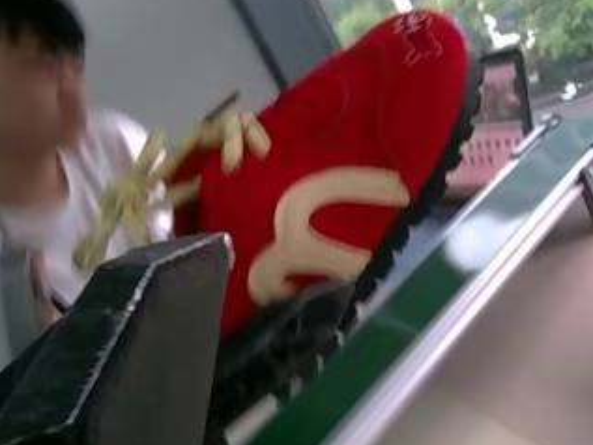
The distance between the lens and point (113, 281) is 80 millimetres.
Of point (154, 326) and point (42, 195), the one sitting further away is point (42, 195).
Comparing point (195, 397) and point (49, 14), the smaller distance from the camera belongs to point (195, 397).
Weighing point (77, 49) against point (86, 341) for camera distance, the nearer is point (86, 341).
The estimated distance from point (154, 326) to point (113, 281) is 7 millimetres.
